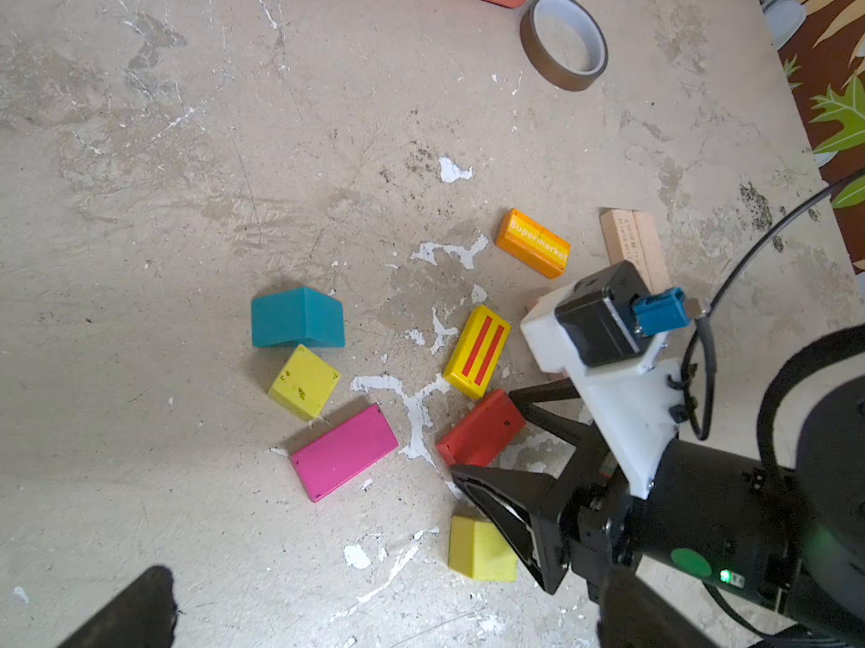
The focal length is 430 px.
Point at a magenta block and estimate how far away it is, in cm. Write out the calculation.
Pixel: (331, 461)
Opposite edges: (301, 480), (389, 425)
Size in pixels = sqrt((389 - 301)**2 + (480 - 425)**2) = 104 px
True size ~ 6.0 cm
Depth = focal length * true size / size in pixels = 430 * 6.0 / 104 = 24.8 cm
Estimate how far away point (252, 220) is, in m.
0.283
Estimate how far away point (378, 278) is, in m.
0.305
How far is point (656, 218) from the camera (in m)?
0.420
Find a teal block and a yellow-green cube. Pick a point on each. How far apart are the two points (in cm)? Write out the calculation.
Teal block: at (297, 317), depth ~ 25.3 cm
Yellow-green cube: at (301, 389), depth ~ 24.0 cm
Difference across the image ~ 3.9 cm
Depth difference = 25.3 - 24.0 = 1.3 cm
Straight-line distance = sqrt(difference across the image**2 + depth difference**2) = sqrt(3.9**2 + 1.3**2) = 4.1 cm
